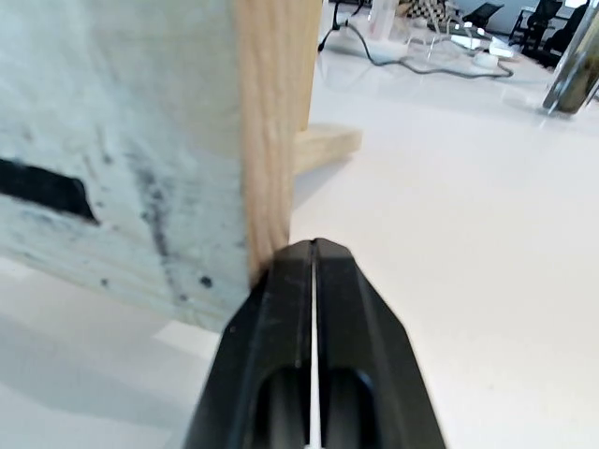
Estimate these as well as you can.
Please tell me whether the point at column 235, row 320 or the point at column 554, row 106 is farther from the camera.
the point at column 554, row 106
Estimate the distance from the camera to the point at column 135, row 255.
about 7.5 cm
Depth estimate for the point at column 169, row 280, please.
about 7.7 cm
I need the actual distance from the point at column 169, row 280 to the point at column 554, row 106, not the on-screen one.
about 61.4 cm
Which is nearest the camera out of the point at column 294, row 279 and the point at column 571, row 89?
the point at column 294, row 279
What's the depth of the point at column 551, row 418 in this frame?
about 11.5 cm
